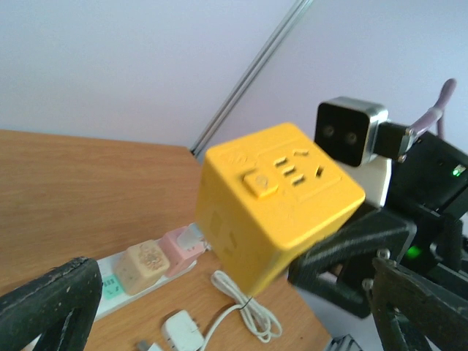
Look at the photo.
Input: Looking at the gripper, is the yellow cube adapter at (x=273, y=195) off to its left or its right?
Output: right
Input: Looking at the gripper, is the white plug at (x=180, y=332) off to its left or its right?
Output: left
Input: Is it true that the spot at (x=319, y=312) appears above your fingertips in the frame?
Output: no
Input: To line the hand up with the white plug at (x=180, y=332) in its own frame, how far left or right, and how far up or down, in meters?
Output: left 0.086, then down 0.358
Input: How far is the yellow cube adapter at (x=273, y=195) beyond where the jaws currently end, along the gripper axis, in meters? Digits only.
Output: 0.036
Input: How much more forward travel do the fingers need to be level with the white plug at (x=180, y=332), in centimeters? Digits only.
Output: 22.7
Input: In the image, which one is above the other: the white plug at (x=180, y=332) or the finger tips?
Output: the finger tips
